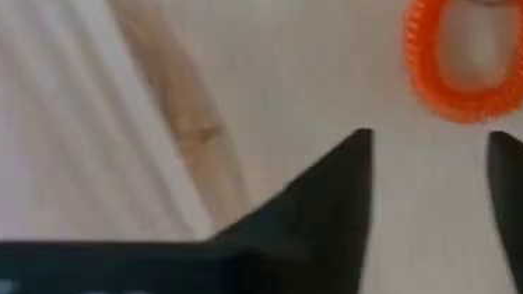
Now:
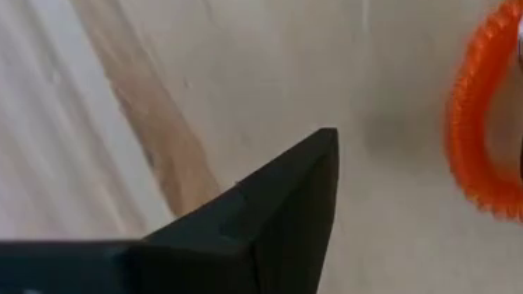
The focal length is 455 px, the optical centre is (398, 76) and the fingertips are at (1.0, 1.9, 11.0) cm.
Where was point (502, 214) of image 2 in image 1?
[451, 121]
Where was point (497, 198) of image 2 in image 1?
[446, 106]
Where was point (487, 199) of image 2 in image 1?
[438, 108]
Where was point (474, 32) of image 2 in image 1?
out of view
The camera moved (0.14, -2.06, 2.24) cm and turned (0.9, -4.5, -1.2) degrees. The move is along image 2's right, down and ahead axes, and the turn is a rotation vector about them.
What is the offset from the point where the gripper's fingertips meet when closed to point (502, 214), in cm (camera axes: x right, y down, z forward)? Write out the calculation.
Match in image 1: (451, 121)
Lens distortion: small
Corrected for the turn = (451, 121) rotated by (-0.9, 4.5, 1.2) degrees = (487, 130)
Shift in y = 130 - 214 = -84 px
Pixels from centre = 130 - 76 = 54 px
Depth = (focal length · move down - pixels from centre · move ahead) / shift = (455 · (-2.06) - 54 · 2.24) / (-84) = (-937.3 - 120.96) / (-84) = -1058.26 / (-84) = 12.6 cm
Right of the camera = (x - centre x) · depth / focal length = (502 - 398) · 12.6 / 455 = 2.9 cm
Down from the camera = (y - centre y) · depth / focal length = (214 - 76) · 12.6 / 455 = 3.8 cm
From the fingertips = (right, down, depth) - fingertips = (2.9, 3.8, 12.6) - (1.0, 1.9, 11.0) = (1.9, 1.9, 1.6) cm
Would the fingertips close on that exact spot? no
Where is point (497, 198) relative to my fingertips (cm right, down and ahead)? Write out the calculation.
Match in image 1: (446, 106)
Lens distortion: small
Corrected for the turn = (446, 106) rotated by (-0.9, 4.5, 1.2) degrees = (482, 115)
Shift in y = 115 - 198 = -83 px
Pixels from centre = 115 - 76 = 39 px
Depth = (focal length · move down - pixels from centre · move ahead) / shift = (455 · (-2.06) - 39 · 2.24) / (-83) = (-937.3 - 87.36) / (-83) = -1024.66 / (-83) = 12.3 cm
Right of the camera = (x - centre x) · depth / focal length = (497 - 398) · 12.3 / 455 = 2.7 cm
Down from the camera = (y - centre y) · depth / focal length = (198 - 76) · 12.3 / 455 = 3.3 cm
From the fingertips = (right, down, depth) - fingertips = (2.7, 3.3, 12.3) - (1.0, 1.9, 11.0) = (1.7, 1.4, 1.3) cm
Would the fingertips close on that exact spot? maybe
